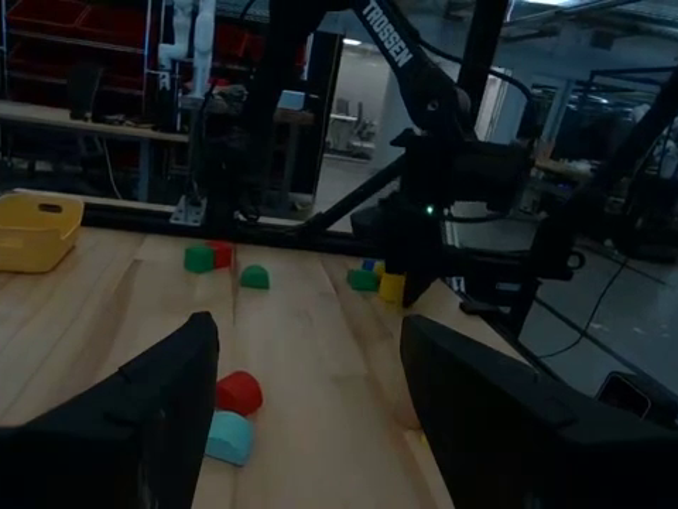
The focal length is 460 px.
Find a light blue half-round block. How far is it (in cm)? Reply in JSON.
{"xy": [230, 443], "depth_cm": 31.3}
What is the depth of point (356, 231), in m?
0.57
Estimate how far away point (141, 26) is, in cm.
334.0
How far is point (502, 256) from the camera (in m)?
0.87
